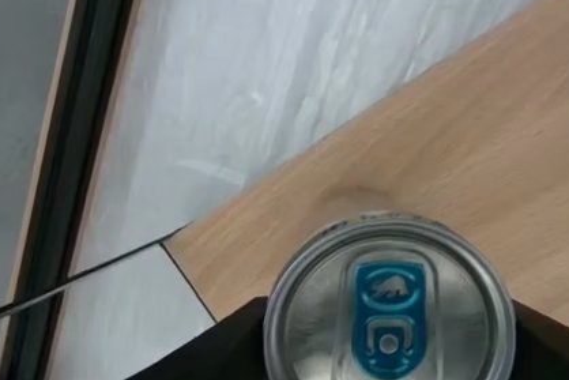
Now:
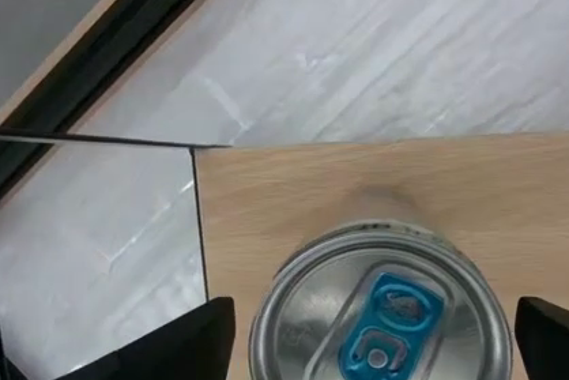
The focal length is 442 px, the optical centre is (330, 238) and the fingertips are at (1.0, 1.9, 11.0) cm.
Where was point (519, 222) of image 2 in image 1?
[469, 149]
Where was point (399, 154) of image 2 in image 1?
[331, 150]
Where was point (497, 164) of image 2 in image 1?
[419, 110]
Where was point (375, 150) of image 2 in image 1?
[308, 158]
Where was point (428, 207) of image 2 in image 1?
[381, 182]
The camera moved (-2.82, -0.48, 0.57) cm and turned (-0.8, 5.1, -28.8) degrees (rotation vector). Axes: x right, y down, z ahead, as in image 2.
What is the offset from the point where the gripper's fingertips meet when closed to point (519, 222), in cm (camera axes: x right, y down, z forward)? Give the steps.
Same point in image 1: (469, 149)
Lens distortion: small
Without the rotation = (469, 149) rotated by (0.8, -5.1, 28.8) degrees = (455, 212)
Shift in x = 455 − 519 = -64 px
Pixels from centre = 455 − 330 = 125 px
Depth = (focal length × move right − pixels from centre × move ahead) ÷ shift = (442 × (-2.82) − 125 × 0.57) ÷ (-64) = (-1246.44 − 71.25) ÷ (-64) = -1317.69 ÷ (-64) = 20.6 cm
Right of the camera = (x − centre x) × depth ÷ focal length = (519 − 330) × 20.6 ÷ 442 = 8.8 cm
Down from the camera = (y − centre y) × depth ÷ focal length = (222 − 238) × 20.6 ÷ 442 = -0.7 cm
Offset = (right, down, depth) − fingertips = (8.8, -0.7, 20.6) − (1.0, 1.9, 11.0) = (7.8, -2.6, 9.6) cm
Between the fingers? no
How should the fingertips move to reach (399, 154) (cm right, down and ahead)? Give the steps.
Same point in image 1: (331, 150)
Lens distortion: small
Without the rotation = (331, 150) rotated by (0.8, -5.1, 28.8) degrees = (337, 146)
Shift in x = 337 − 399 = -62 px
Pixels from centre = 337 − 330 = 7 px
Depth = (focal length × move right − pixels from centre × move ahead) ÷ shift = (442 × (-2.82) − 7 × 0.57) ÷ (-62) = (-1246.44 − 3.99) ÷ (-62) = -1250.43 ÷ (-62) = 20.2 cm
Right of the camera = (x − centre x) × depth ÷ focal length = (399 − 330) × 20.2 ÷ 442 = 3.2 cm
Down from the camera = (y − centre y) × depth ÷ focal length = (154 − 238) × 20.2 ÷ 442 = -3.8 cm
Offset = (right, down, depth) − fingertips = (3.2, -3.8, 20.2) − (1.0, 1.9, 11.0) = (2.2, -5.7, 9.2) cm
Between the fingers? no
